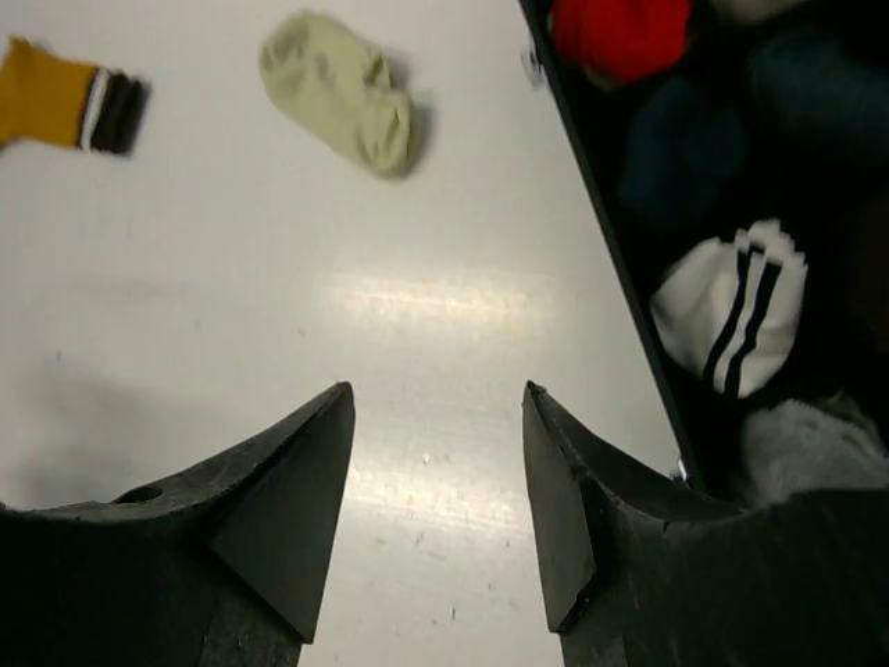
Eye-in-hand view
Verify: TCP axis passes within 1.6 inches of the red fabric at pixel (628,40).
No
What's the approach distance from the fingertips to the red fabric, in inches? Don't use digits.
Nine inches
